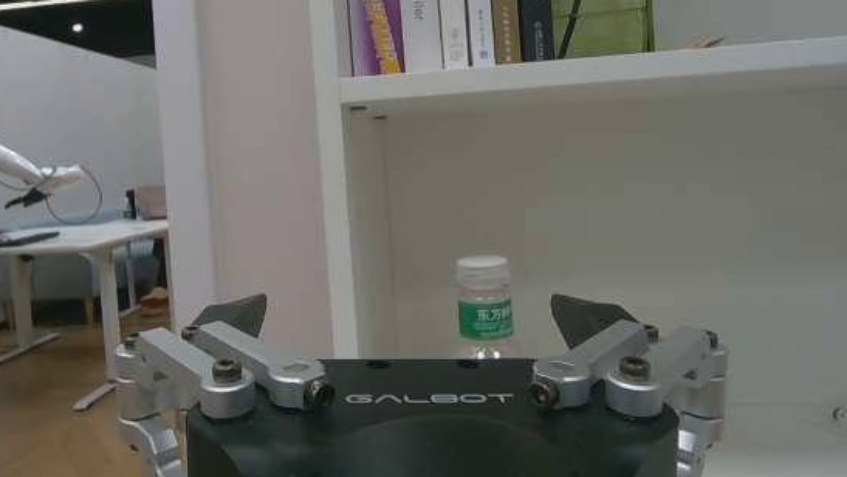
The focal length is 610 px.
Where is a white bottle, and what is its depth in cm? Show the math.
Position in the image: (480, 274)
Edges: (458, 308), (509, 306)
Size in pixels = √((509 − 458)² + (308 − 306)²) = 51 px
Actual size ≈ 3.8 cm
Depth = focal length × actual size / size in pixels = 610 × 3.8 / 51 = 45.5 cm
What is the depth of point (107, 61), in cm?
509.0
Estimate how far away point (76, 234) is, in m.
3.143
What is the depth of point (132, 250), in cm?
424.8
